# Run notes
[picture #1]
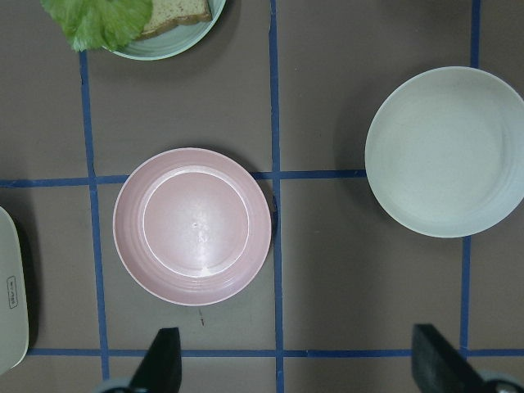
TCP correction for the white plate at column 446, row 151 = right 21.0cm, then up 8.0cm
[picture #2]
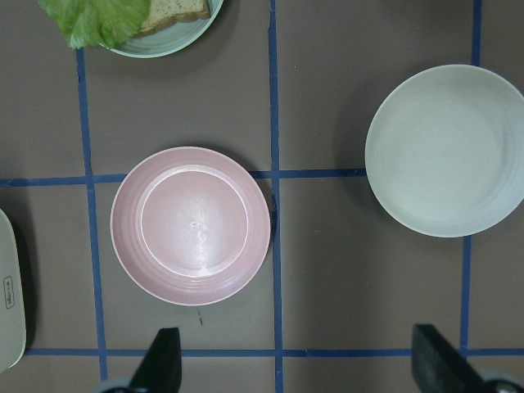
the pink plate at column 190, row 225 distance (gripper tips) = 35.5cm
